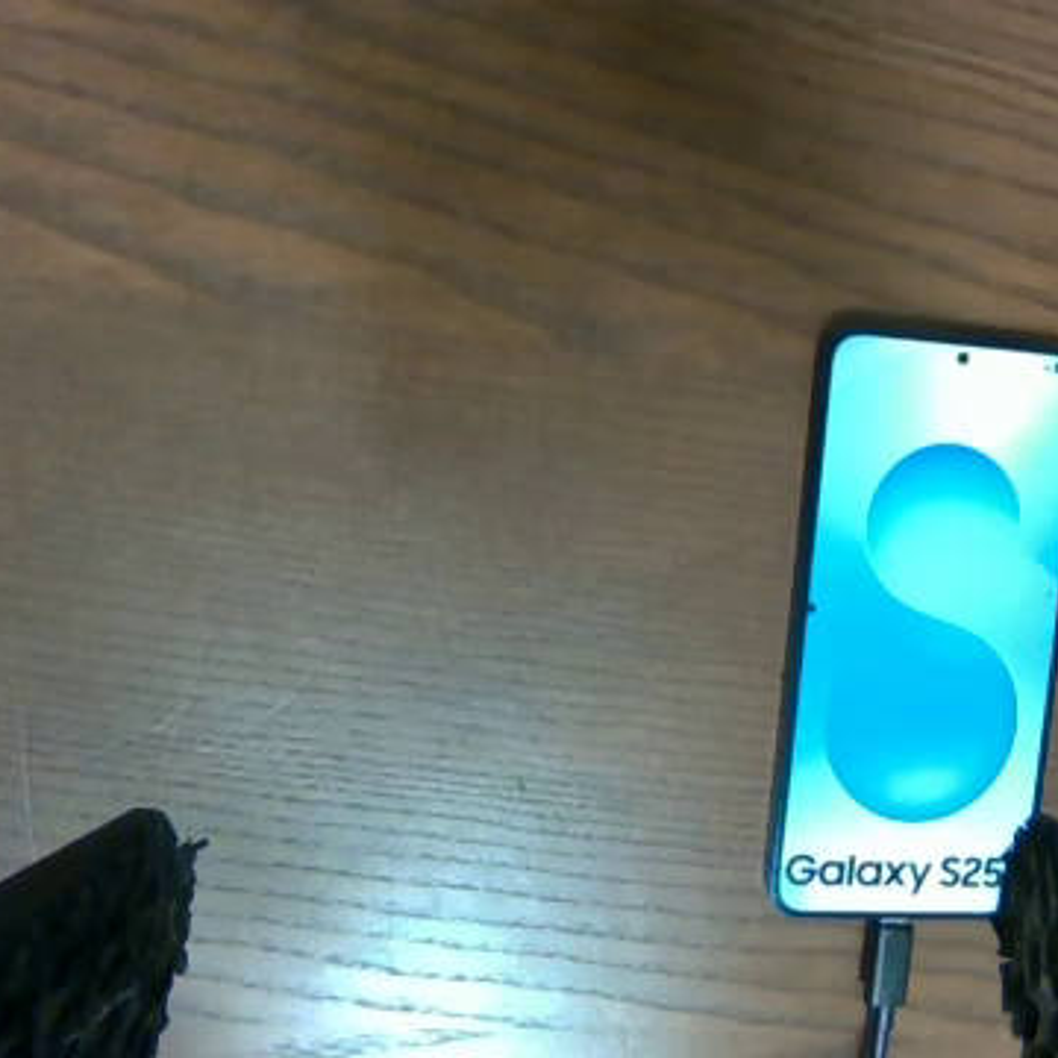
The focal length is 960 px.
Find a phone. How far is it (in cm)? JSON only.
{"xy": [953, 401], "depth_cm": 25.1}
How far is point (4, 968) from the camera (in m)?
0.07
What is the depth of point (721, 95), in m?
0.24
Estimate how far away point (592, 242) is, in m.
0.24
